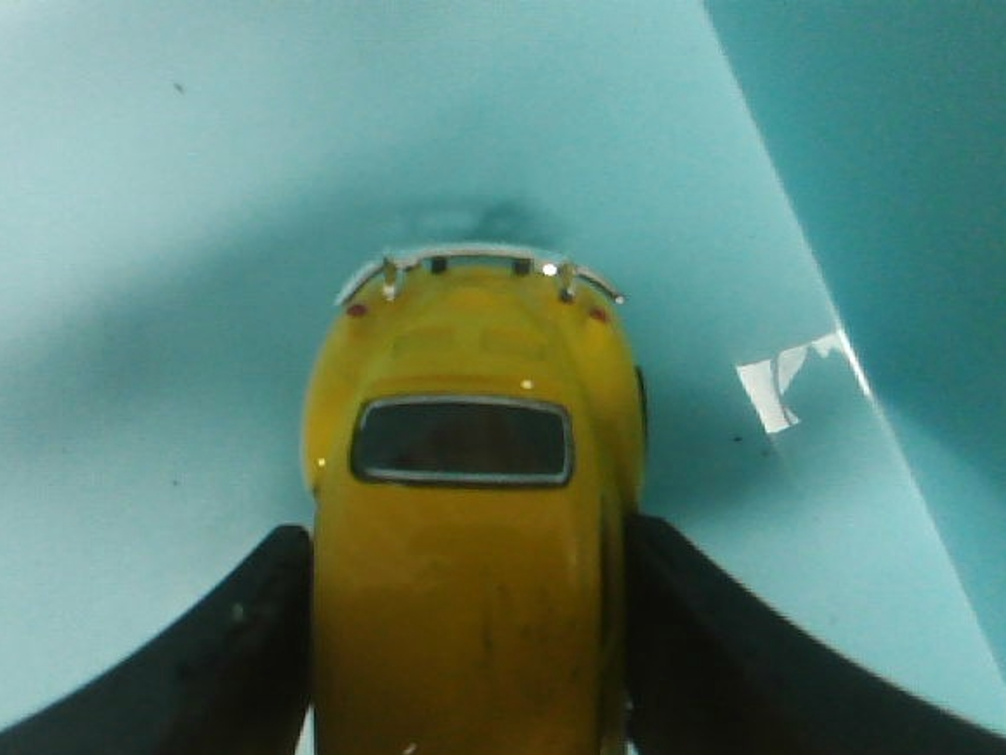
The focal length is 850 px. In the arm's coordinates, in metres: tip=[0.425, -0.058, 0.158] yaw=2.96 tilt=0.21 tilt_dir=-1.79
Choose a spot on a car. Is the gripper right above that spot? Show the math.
Car: at (474, 417)
Spot straight below the gripper: (463, 625)
Offset right in the image ~ -0.001 m
Offset up in the image ~ 0.030 m
Image right, in the arm's axes = (cos(yaw), sin(yaw)) = (cos(2.96), sin(2.96)) = (-0.984, 0.181)
Image up, in the arm's axes = (-sin(yaw), cos(yaw)) = (-0.181, -0.984)
Move = offset right * image right + offset up * image up = -0.001 * (-0.984, 0.181) + 0.030 * (-0.181, -0.984) = (-0.004, -0.030) m
Target = tip + move = (0.425, -0.058) + (-0.004, -0.030) = (0.421, -0.088) m
Distance to move = sqrt((-0.004)**2 + (-0.030)**2) = 0.030 m
Lined up (within 0.02 m)? 0.030 >= 0.02, so no
